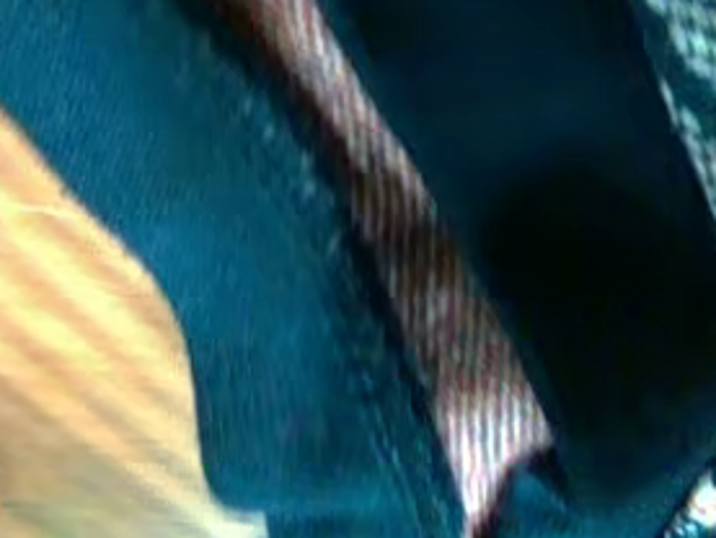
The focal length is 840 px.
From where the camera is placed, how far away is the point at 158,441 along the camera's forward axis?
0.096 meters

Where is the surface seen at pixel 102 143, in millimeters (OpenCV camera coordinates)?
(-21, -10, 71)

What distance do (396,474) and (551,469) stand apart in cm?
1.6

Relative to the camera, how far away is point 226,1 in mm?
65

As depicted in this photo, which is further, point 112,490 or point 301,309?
point 112,490

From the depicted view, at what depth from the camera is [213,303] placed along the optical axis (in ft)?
0.266

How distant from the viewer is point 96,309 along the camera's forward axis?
0.084 m

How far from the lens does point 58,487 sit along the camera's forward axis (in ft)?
0.339

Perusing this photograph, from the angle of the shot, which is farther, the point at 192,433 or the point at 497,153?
the point at 192,433

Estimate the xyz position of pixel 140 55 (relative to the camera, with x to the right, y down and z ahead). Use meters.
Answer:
(-0.017, -0.016, 0.066)

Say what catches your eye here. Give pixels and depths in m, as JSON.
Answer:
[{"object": "navy hem", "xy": [363, 319], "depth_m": 0.079}]

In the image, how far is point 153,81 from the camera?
0.067m

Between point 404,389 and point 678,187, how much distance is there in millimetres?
32

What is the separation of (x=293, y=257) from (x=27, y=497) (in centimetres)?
5.4

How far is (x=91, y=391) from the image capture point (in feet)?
0.300

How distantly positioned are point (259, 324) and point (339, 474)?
0.065ft

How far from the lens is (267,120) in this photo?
0.069 metres
